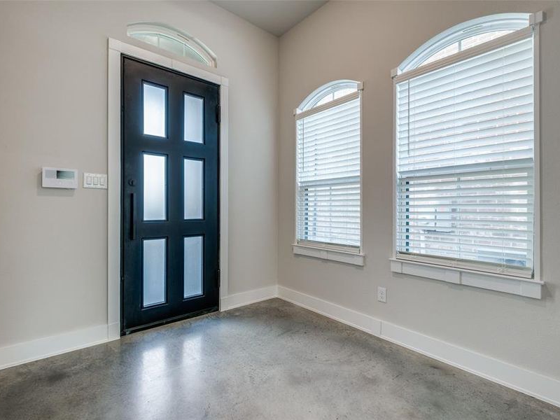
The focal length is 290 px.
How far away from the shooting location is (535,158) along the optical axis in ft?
5.81

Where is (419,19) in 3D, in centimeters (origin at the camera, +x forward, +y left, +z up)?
(228, -108, 148)

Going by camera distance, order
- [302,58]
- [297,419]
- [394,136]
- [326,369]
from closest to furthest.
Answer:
[297,419] < [326,369] < [394,136] < [302,58]

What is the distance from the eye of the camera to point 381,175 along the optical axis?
2.53m

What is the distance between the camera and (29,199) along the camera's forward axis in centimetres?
205

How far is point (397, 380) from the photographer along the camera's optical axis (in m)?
1.89

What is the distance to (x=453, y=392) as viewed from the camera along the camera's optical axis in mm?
1779

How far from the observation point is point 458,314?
209cm

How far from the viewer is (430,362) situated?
6.93 feet

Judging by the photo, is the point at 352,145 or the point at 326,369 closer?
the point at 326,369

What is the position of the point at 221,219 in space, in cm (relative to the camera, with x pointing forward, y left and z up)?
(311, 63, -10)

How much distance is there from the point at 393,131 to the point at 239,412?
7.45 ft

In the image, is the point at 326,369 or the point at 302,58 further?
the point at 302,58

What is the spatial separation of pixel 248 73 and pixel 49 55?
74.0 inches

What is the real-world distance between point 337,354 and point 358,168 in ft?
5.28

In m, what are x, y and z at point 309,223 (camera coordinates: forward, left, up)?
(3.28, -0.33, -0.15)

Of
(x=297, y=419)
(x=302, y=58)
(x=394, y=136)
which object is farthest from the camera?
(x=302, y=58)

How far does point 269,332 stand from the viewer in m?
2.60

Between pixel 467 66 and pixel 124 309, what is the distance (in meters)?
3.25

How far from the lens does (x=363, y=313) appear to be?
268 cm

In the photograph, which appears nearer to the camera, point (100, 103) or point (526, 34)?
point (526, 34)

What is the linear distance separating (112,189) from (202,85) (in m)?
1.37

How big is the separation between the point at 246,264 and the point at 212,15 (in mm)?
2707
